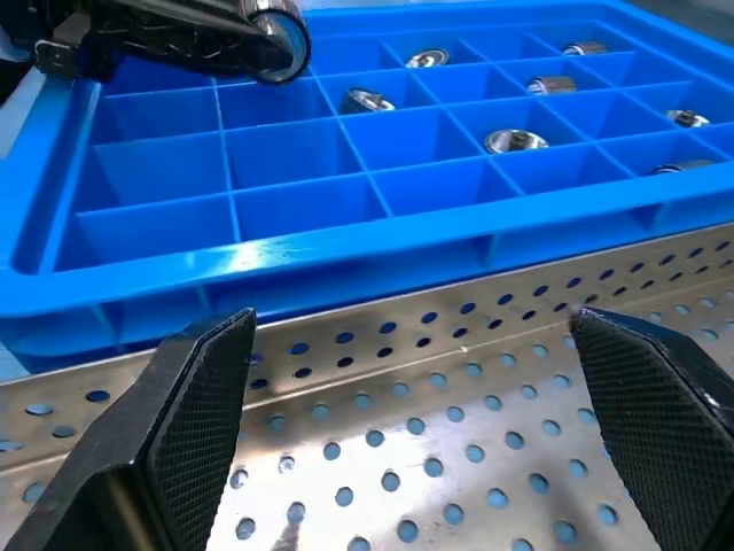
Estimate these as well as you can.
[request] From this vantage point, how far off is the spot at pixel [321, 503] in centimeters?
[reply] The depth is 13 centimetres.
[request] In this picture, how far from the camera is the spot at pixel [320, 318] in centimeters?
[reply] Somewhere near 13 centimetres.
[request] distance from camera to the spot at pixel [629, 248] in centimeters?
[reply] Maybe 16 centimetres.
[request] Please tell me the depth of the spot at pixel [326, 87] as seen from the camera. Measure in centimeters.
[reply] The camera is 25 centimetres from the spot at pixel [326, 87].
[request] How distant is the spot at pixel [321, 503] from the spot at pixel [326, 87] in centimeters?
[reply] It comes to 21 centimetres.
[request] distance from the spot at pixel [629, 248] to the spot at pixel [411, 91] in centimeters?
[reply] Best guess: 16 centimetres.
[request] From the camera's point of view, is the spot at pixel [411, 91] or the spot at pixel [407, 426] farther away?
[reply] The more distant is the spot at pixel [411, 91].
[request] What's the length of the vector from the spot at pixel [407, 426] to the spot at pixel [192, 518] in centimeters?
[reply] Close to 10 centimetres.
